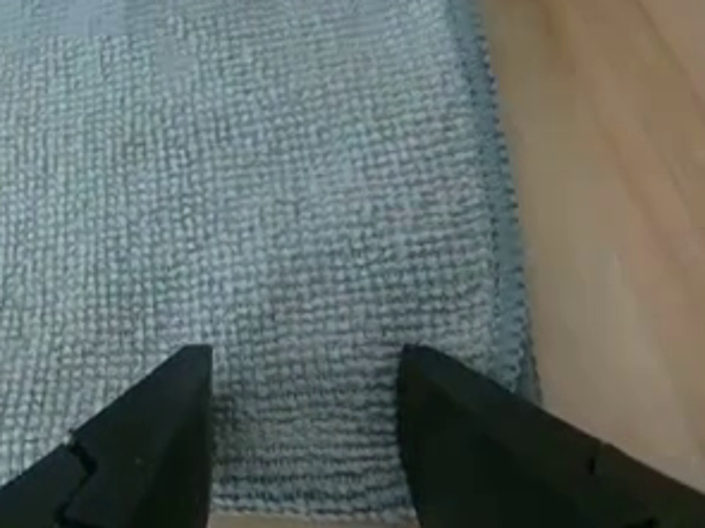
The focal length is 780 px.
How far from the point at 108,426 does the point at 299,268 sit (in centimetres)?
4.3

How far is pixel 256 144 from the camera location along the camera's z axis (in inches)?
4.78

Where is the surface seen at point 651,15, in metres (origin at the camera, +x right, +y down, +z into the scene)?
(0.044, -0.038, 0.123)

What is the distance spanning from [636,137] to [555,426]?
0.05 metres

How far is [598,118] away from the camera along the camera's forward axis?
11.8cm

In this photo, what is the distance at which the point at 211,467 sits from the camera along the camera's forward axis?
99mm

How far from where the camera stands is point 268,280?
112mm

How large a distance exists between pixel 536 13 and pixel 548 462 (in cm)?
7.9

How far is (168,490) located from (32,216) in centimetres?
7.1

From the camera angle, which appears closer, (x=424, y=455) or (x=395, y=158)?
(x=424, y=455)

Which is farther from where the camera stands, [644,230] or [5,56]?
[5,56]

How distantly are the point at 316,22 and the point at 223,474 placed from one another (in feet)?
0.24

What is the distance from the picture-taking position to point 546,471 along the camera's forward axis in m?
0.07

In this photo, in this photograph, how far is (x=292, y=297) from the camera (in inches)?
4.35

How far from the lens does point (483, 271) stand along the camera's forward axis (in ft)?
0.36

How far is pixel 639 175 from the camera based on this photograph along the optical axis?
11.3cm

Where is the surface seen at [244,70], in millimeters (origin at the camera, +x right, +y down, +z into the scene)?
(-18, -32, 127)

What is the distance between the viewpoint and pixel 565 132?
11.8 centimetres

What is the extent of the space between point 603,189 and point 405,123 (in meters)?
0.03

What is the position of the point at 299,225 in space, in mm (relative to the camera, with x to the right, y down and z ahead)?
(-8, -6, 115)

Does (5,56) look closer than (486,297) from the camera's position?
No
